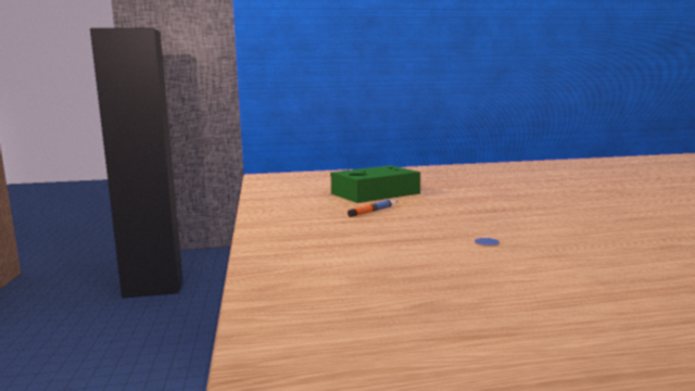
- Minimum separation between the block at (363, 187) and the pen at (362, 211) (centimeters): 4
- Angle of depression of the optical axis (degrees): 12
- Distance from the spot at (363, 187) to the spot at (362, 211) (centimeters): 8
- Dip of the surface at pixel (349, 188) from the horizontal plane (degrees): 90
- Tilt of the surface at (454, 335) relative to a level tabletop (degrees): 0
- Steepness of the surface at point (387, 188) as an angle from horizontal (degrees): 90
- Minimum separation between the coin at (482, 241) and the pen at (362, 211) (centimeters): 17
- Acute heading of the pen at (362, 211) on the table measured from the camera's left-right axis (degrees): 44
